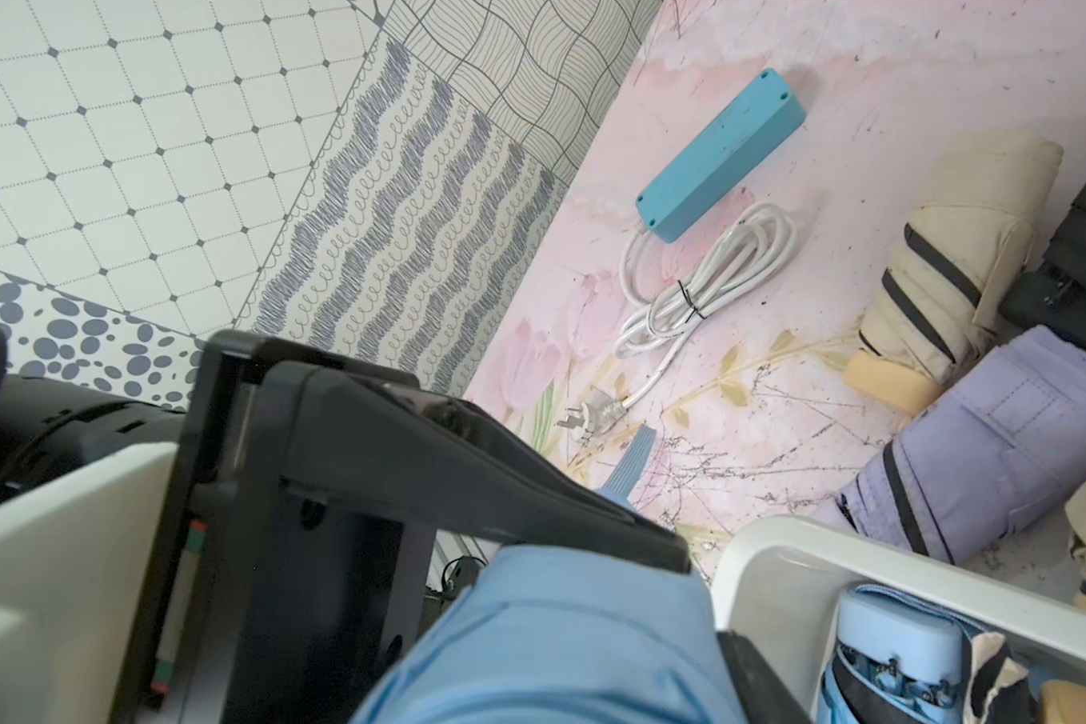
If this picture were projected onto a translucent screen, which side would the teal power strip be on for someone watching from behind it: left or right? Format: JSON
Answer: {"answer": "left"}
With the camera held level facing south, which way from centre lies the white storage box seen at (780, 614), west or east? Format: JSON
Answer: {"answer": "west"}
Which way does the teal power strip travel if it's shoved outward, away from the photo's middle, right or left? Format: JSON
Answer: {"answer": "right"}
